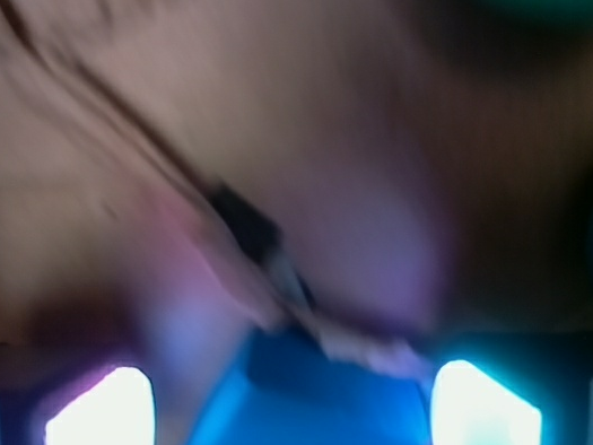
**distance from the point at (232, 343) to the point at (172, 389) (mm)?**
About 19 mm, straight-line.

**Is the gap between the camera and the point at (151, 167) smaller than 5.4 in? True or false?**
true

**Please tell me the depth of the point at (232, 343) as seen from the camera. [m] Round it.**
Approximately 0.07 m.

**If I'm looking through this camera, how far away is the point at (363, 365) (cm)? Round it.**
7 cm, roughly.

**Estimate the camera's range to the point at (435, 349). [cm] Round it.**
I'd estimate 7 cm.

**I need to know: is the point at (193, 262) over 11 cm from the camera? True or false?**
false

